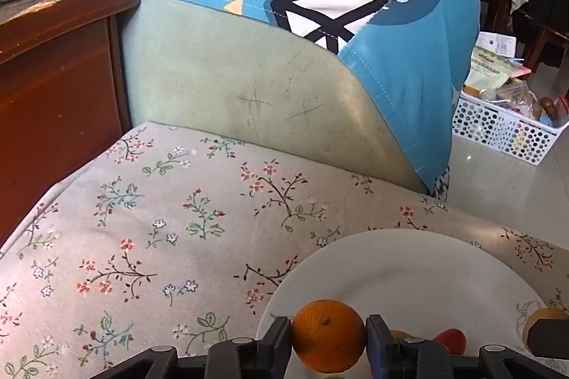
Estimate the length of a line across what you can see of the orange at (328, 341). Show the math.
True span: about 3.2 cm
Edge pixels: (328, 299), (328, 373)
Span in the image = 373 - 299 = 74 px
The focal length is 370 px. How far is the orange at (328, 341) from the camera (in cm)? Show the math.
Depth = focal length * true span / span in the image = 370 * 3.2 / 74 = 16.0 cm
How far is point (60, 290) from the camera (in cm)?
20.7
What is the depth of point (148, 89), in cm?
32.5
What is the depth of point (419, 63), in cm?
24.3
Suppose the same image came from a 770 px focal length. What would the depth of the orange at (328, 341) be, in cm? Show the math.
Depth = focal length * true span / span in the image = 770 * 3.2 / 74 = 33.3 cm
